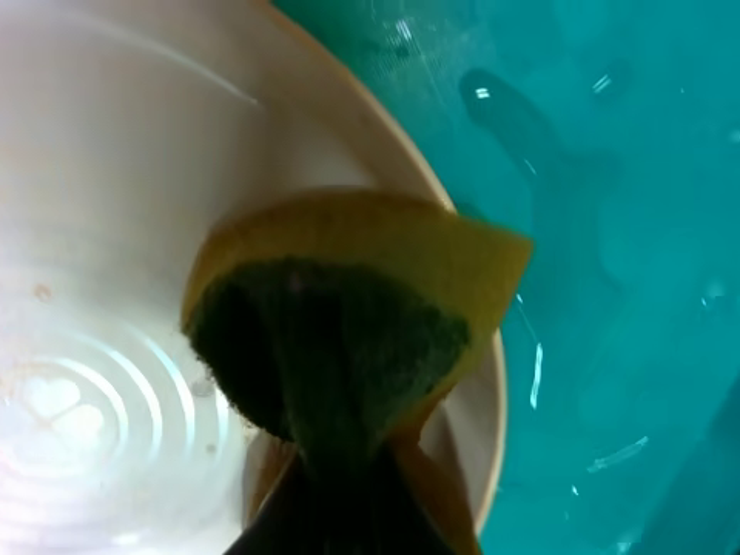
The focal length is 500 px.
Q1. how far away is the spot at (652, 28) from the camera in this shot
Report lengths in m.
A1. 0.097 metres.

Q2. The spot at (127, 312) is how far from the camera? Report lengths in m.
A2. 0.098 metres.

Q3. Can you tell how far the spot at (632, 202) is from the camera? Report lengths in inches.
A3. 4.3 inches.

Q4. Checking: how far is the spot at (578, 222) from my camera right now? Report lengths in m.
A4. 0.110 metres.

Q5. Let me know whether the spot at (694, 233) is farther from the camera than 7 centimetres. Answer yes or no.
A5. Yes.

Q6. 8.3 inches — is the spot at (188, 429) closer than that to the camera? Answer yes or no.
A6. Yes.

